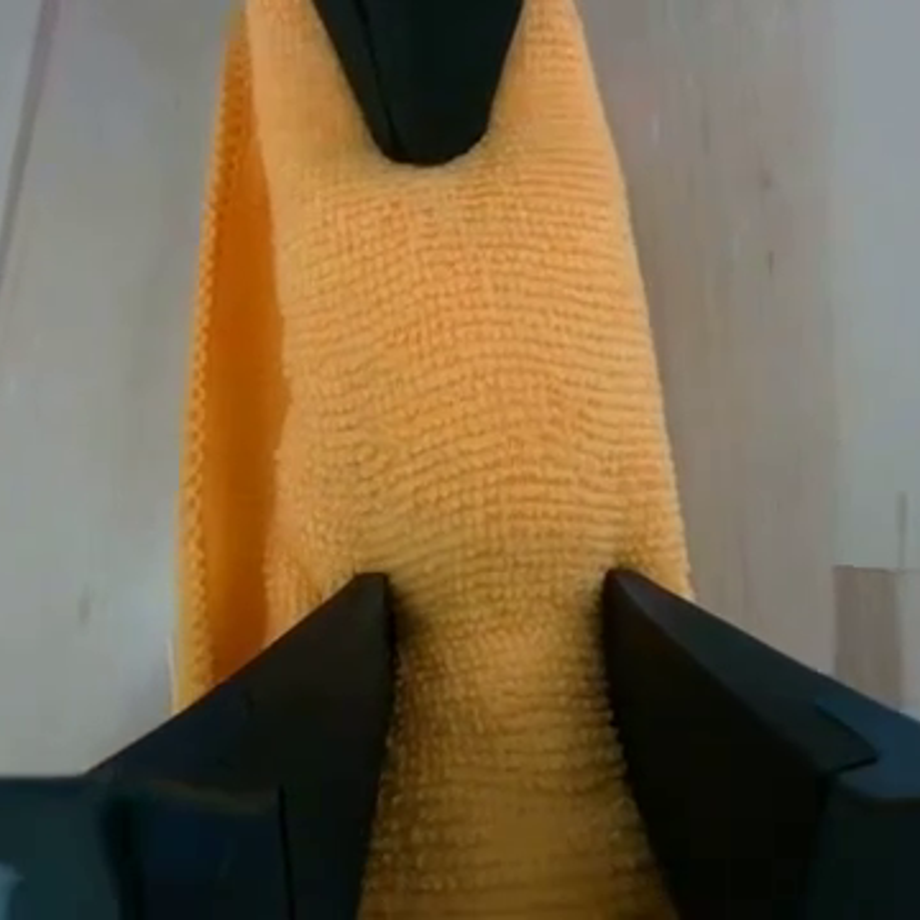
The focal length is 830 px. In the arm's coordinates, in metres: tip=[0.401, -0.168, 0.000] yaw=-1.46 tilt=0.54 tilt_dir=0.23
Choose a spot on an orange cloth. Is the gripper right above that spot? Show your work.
Orange cloth: at (430, 448)
Spot straight below the gripper: (487, 612)
Offset right in the picture: about -0.007 m
Offset up in the picture: about 0.019 m
Picture right, in the arm's axes = (cos(yaw), sin(yaw)) = (cos(-1.46), sin(-1.46)) = (0.111, -0.994)
Picture up, in the arm's axes = (-sin(yaw), cos(yaw)) = (0.994, 0.111)
Move = offset right * picture right + offset up * picture up = -0.007 * (0.111, -0.994) + 0.019 * (0.994, 0.111) = (0.018, 0.009) m
Goal = tip + move = (0.401, -0.168) + (0.018, 0.009) = (0.419, -0.159) m
Length of the move = sqrt(0.018^2 + 0.009^2) = 0.02012 m
Lined up (within 0.02 m)? 0.02012 >= 0.02, so no
